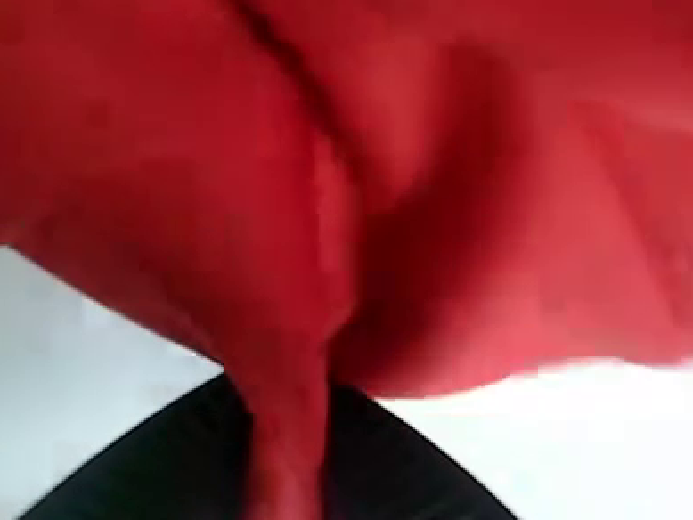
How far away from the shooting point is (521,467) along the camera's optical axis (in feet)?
0.445

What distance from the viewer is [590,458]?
0.134 m

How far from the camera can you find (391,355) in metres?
0.128

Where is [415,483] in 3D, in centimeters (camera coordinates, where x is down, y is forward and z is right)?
(2.9, 10.2, 0.9)

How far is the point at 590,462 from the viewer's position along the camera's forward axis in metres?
0.134

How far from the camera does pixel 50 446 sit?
5.22 inches

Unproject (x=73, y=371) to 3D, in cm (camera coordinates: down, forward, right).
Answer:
(1.7, 12.4, -4.3)

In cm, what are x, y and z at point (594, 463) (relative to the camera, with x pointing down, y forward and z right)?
(3.4, 13.5, 4.1)

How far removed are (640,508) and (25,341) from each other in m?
0.104

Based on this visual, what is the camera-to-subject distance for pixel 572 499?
0.449 feet

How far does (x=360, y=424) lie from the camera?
0.116 m

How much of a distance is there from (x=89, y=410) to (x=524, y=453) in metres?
0.072

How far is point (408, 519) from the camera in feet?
0.313

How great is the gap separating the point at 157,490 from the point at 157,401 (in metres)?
0.030

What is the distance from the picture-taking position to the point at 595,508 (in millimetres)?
137

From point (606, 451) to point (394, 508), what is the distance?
0.169ft
